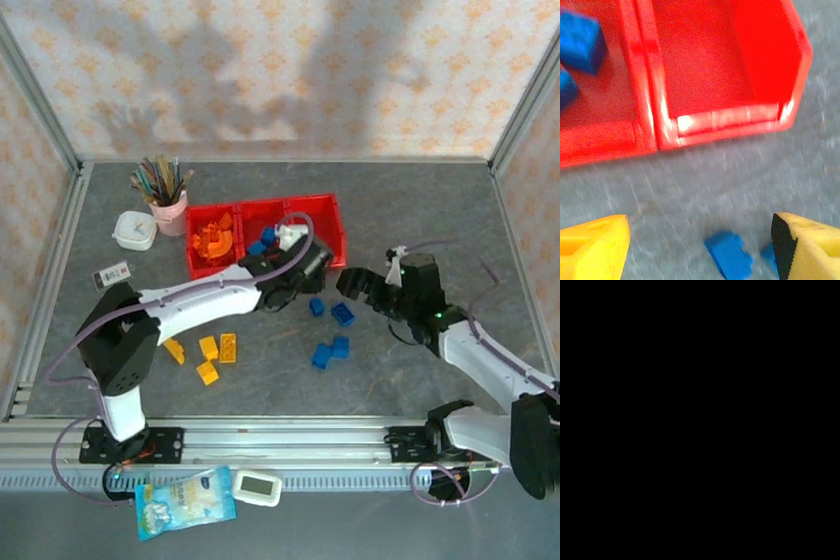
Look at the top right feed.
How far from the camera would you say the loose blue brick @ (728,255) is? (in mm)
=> 169 mm
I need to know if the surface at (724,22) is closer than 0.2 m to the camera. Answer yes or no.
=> no
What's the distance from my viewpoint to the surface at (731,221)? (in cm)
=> 20.6 cm
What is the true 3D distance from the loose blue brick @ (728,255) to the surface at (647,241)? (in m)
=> 0.069 m
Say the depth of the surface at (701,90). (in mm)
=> 230 mm
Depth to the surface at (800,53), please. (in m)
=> 0.169 m
